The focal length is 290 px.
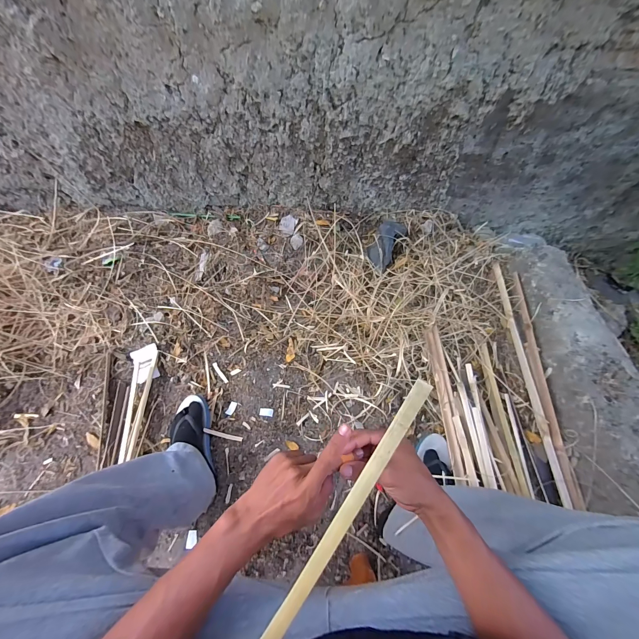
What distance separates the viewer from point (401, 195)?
101.9 cm

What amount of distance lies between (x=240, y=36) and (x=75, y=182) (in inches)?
26.62

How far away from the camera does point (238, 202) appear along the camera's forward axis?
102.0 centimetres

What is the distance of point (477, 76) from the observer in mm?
734

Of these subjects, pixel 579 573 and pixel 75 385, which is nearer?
pixel 579 573

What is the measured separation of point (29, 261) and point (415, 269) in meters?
1.196

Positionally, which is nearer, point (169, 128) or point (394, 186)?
point (169, 128)

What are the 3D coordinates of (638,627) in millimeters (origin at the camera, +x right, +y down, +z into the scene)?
(348, 336, 319)

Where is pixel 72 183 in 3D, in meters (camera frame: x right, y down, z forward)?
(-0.779, -0.430, 0.923)

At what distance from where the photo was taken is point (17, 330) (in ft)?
2.670

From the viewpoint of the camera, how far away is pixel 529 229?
118.4cm

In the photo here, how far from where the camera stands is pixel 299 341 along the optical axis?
2.910ft

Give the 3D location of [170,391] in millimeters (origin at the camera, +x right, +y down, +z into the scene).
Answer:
(-409, 198, 803)

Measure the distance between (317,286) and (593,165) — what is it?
3.255 ft

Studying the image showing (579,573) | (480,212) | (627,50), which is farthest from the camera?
(480,212)

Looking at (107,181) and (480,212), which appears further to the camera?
(480,212)

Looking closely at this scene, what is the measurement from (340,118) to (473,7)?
0.346 metres

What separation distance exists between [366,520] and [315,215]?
35.40 inches

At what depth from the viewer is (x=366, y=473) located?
0.914 feet

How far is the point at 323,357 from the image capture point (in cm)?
87.7

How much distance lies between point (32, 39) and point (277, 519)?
3.465 feet

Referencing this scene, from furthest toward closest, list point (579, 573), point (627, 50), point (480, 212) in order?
1. point (480, 212)
2. point (627, 50)
3. point (579, 573)

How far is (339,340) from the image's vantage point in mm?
894
